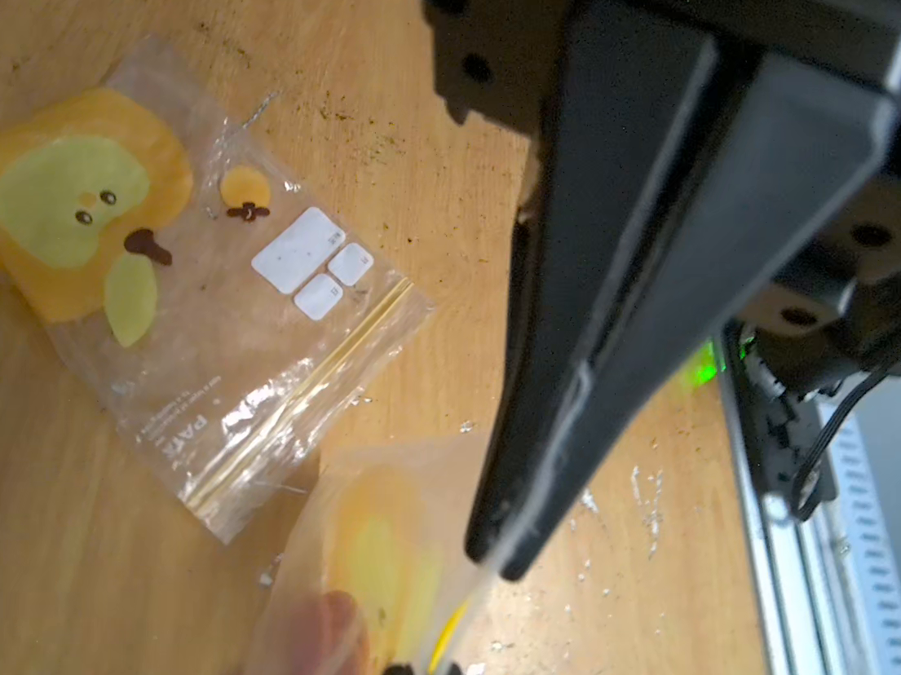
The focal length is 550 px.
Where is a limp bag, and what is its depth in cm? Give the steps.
Position in the image: (212, 300)
Endpoints: (63, 358), (266, 152)
Apparent span = √((266 - 63)² + (358 - 152)²) = 289 px
Real span ≈ 16.2 cm
Distance from the camera = focal length × real span / apparent span = 550 × 16.2 / 289 = 30.8 cm
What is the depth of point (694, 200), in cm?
7.8
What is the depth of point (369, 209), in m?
0.356
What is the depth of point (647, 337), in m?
0.082
